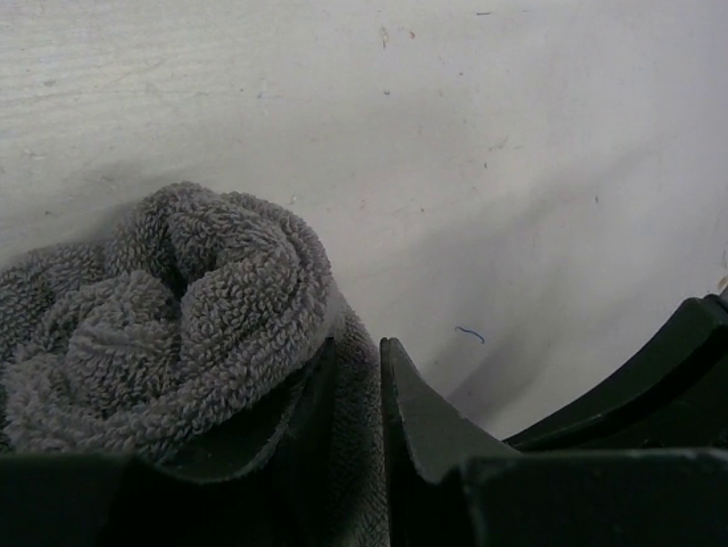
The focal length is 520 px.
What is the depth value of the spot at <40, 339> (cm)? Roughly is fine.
12 cm
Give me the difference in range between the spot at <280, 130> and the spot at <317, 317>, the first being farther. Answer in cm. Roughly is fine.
5 cm
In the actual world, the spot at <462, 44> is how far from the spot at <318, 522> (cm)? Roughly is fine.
19 cm
